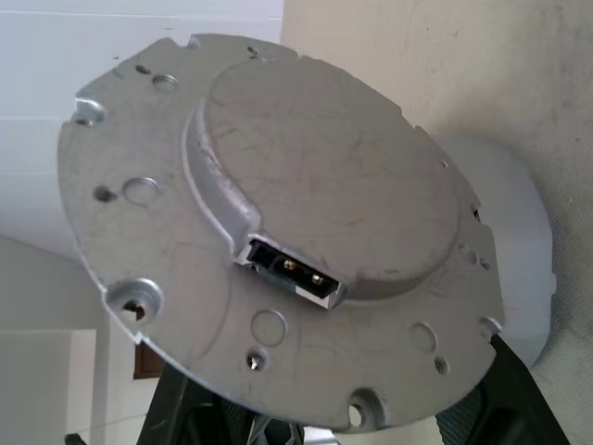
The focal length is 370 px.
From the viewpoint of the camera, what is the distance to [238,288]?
5.7cm

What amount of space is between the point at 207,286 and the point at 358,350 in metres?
0.03

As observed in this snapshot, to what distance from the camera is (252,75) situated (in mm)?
70

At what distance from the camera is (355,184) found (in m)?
0.07

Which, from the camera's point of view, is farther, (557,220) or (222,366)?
(557,220)

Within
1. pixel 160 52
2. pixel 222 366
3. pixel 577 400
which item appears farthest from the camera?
pixel 577 400

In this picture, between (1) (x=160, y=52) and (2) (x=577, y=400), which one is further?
(2) (x=577, y=400)

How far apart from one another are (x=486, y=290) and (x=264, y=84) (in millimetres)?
60

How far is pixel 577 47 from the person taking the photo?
110 millimetres

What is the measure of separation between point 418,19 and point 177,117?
7.13 inches

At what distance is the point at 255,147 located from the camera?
0.202 ft

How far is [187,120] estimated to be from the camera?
0.212 ft

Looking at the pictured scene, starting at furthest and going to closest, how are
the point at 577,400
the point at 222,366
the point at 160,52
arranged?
the point at 577,400, the point at 160,52, the point at 222,366

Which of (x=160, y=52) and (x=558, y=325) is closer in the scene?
(x=160, y=52)

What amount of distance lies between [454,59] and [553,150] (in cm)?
7.2

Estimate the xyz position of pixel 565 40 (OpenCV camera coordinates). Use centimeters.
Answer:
(8.6, -5.8, 11.3)

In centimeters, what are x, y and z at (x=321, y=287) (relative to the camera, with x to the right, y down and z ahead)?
(0.5, 1.0, 5.8)

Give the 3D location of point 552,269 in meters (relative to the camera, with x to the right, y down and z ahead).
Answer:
(0.083, 0.015, 0.115)

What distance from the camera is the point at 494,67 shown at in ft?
0.47

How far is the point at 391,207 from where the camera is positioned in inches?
2.61

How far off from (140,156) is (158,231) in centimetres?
1.4

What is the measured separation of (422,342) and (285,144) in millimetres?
42

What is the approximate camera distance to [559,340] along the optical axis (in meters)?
0.11
